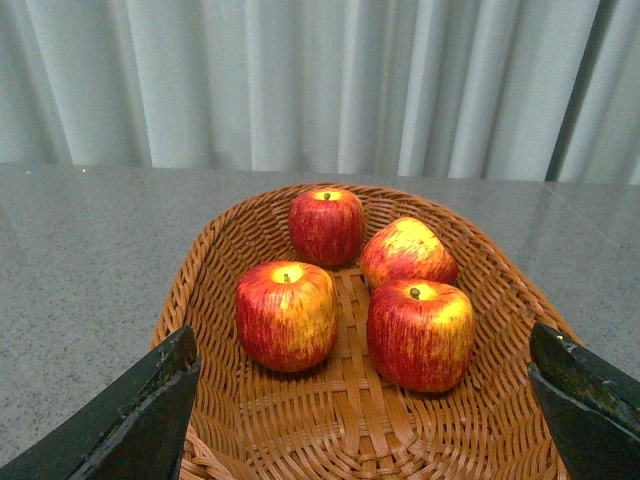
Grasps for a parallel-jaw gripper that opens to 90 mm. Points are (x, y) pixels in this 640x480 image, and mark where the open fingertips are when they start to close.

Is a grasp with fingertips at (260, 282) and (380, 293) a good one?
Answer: No

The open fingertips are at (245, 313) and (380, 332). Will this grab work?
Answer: No

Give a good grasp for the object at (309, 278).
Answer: [[219, 319], [352, 314]]

